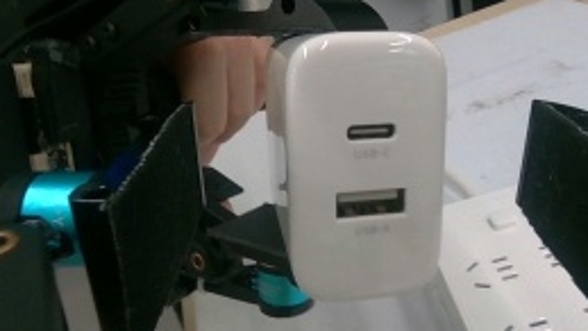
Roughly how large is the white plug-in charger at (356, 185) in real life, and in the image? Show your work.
Physical size ≈ 5.0 cm
Opposite edges: (356, 32), (356, 298)
Size in the image = 298 - 32 = 266 px
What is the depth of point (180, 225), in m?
0.098
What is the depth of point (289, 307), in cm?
13.5
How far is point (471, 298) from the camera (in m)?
0.240
